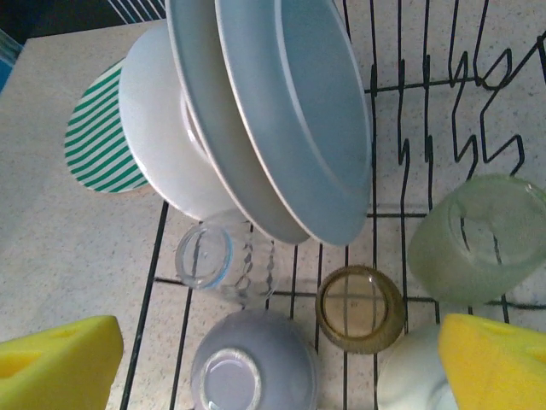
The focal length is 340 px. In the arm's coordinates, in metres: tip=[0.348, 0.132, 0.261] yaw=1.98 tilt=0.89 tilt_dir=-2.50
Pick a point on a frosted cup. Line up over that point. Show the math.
Frosted cup: pixel (478, 239)
Going straight down, the gripper lands at: (341, 342)
Gap right in the image ≈ 0.086 m
Gap up in the image ≈ 0.053 m
Image right, in the arm's axes = (cos(yaw), sin(yaw)) = (cos(1.98), sin(1.98)) = (-0.398, 0.917)
Image up, in the arm's axes = (-sin(yaw), cos(yaw)) = (-0.917, -0.398)
Move = gap right × image right + gap up × image up = 0.086 × (-0.398, 0.917) + 0.053 × (-0.917, -0.398) = (-0.083, 0.058) m
Target = tip + move = (0.348, 0.132) + (-0.083, 0.058) = (0.265, 0.190) m
Distance to move = √((-0.083)² + 0.058²) = 0.101 m
Lined up to begin with (within 0.02 m)? 0.101 ≥ 0.02, so no
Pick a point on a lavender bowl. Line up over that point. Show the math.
Lavender bowl: pixel (247, 367)
Going straight down, the gripper lands at: (341, 342)
Gap right in the image ≈ -0.071 m
Gap up in the image ≈ -0.016 m
Image right, in the arm's axes = (cos(yaw), sin(yaw)) = (cos(1.98), sin(1.98)) = (-0.398, 0.917)
Image up, in the arm's axes = (-sin(yaw), cos(yaw)) = (-0.917, -0.398)
Move = gap right × image right + gap up × image up = -0.071 × (-0.398, 0.917) + (-0.016) × (-0.917, -0.398) = (0.043, -0.059) m
Target = tip + move = (0.348, 0.132) + (0.043, -0.059) = (0.391, 0.073) m
Distance to move = √(0.043² + (-0.059)²) = 0.073 m
Lined up to begin with (within 0.02 m)? 0.073 ≥ 0.02, so no
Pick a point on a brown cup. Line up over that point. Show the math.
Brown cup: pixel (360, 309)
Going straight down, the gripper lands at: (341, 342)
Gap right in the image ≈ 0.015 m
Gap up in the image ≈ 0.021 m
Image right, in the arm's axes = (cos(yaw), sin(yaw)) = (cos(1.98), sin(1.98)) = (-0.398, 0.917)
Image up, in the arm's axes = (-sin(yaw), cos(yaw)) = (-0.917, -0.398)
Move = gap right × image right + gap up × image up = 0.015 × (-0.398, 0.917) + 0.021 × (-0.917, -0.398) = (-0.025, 0.005) m
Target = tip + move = (0.348, 0.132) + (-0.025, 0.005) = (0.323, 0.137) m
Distance to move = √((-0.025)² + 0.005²) = 0.025 m
Lined up to begin with (within 0.02 m)? 0.025 ≥ 0.02, so no
